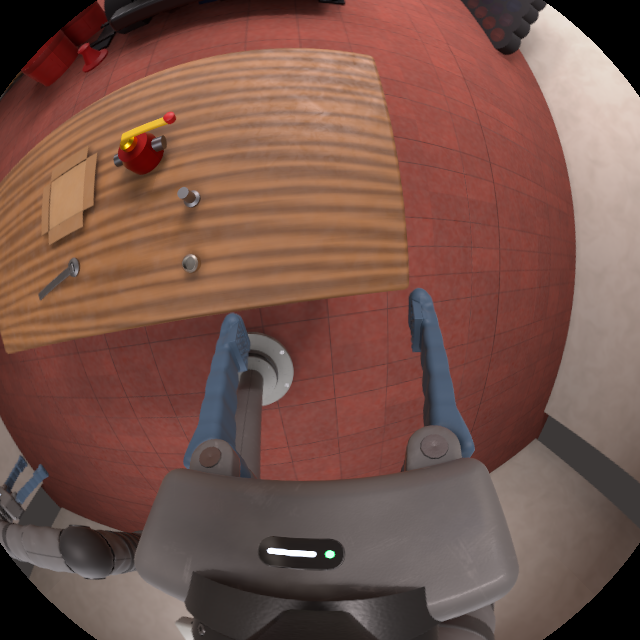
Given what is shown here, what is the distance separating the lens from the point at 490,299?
5.777 ft

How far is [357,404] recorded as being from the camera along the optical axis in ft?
5.71

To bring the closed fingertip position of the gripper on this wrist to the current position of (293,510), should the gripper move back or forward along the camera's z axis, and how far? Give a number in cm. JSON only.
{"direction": "back", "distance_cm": 13.4}

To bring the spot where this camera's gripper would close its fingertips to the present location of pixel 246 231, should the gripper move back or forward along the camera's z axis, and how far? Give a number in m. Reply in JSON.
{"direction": "forward", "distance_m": 0.344}

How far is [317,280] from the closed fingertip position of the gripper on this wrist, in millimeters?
419

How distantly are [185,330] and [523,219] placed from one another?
3.21 metres

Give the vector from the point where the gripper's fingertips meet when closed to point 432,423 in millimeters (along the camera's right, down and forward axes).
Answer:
(36, 38, -105)

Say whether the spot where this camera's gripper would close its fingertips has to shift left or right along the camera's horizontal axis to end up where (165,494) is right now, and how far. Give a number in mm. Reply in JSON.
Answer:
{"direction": "left", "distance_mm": 49}

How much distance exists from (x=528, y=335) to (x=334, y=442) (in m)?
2.55

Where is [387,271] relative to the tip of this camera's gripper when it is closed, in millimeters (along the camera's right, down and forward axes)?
(179, -131, 436)

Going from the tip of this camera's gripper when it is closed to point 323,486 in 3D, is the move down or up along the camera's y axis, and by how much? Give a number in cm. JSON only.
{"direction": "down", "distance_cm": 4.3}

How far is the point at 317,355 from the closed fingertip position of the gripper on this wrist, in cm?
141.2

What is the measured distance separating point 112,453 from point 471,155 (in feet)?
14.59

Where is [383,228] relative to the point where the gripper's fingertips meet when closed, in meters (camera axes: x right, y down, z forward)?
(0.165, -0.243, 0.403)

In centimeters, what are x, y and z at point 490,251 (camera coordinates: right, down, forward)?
(150.8, -60.6, 163.8)

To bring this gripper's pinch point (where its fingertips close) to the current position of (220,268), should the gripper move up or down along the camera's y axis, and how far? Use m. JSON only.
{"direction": "up", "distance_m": 0.125}

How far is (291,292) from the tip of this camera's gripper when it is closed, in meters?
0.42

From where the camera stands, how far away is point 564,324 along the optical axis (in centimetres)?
228.0

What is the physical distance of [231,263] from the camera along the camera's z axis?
533mm

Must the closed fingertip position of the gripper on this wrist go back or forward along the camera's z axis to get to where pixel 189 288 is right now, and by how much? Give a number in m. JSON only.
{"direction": "forward", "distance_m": 0.350}
